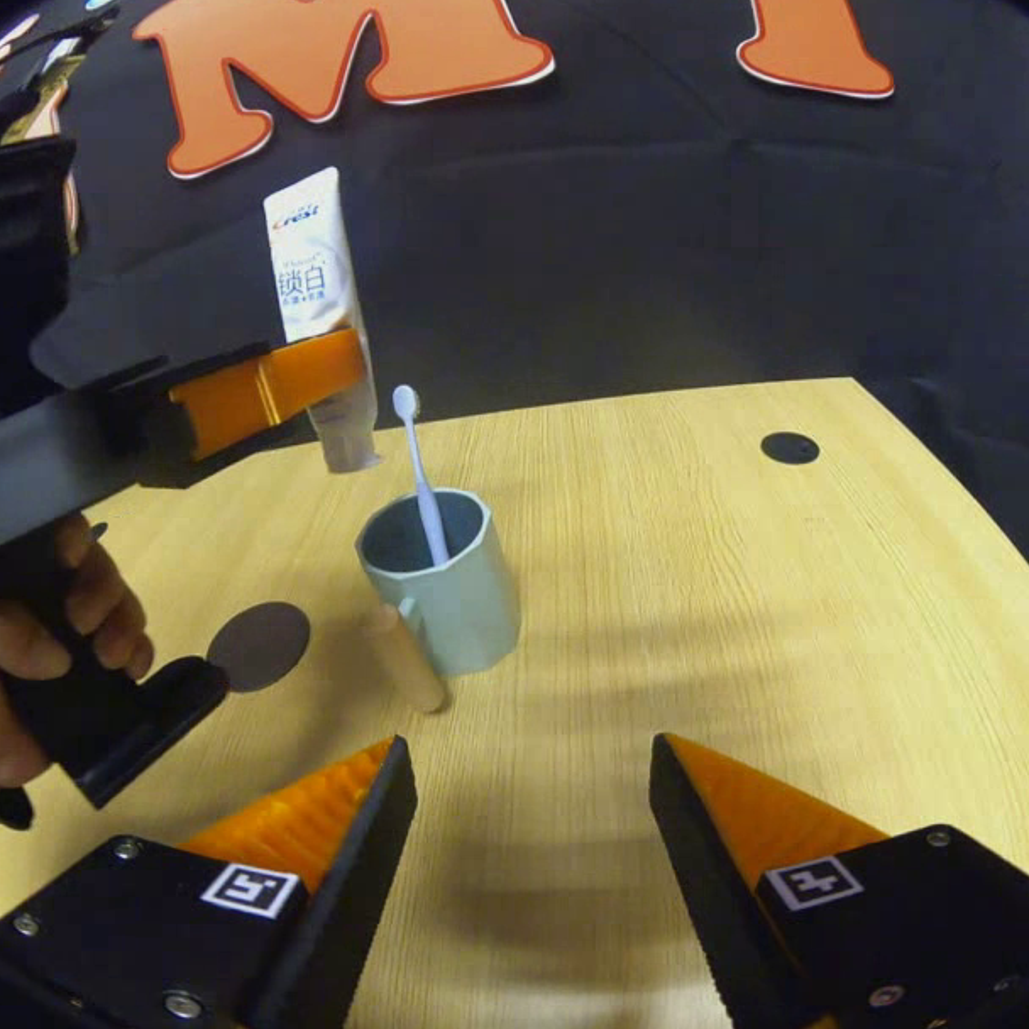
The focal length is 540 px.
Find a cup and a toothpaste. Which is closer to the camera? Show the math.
Cup: at (457, 608), depth ≈ 26.6 cm
Toothpaste: at (307, 236), depth ≈ 19.0 cm
Depths: 19.0 < 26.6
Answer: toothpaste
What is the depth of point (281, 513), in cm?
48.0
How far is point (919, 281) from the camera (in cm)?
36.0
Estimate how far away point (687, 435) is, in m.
0.464
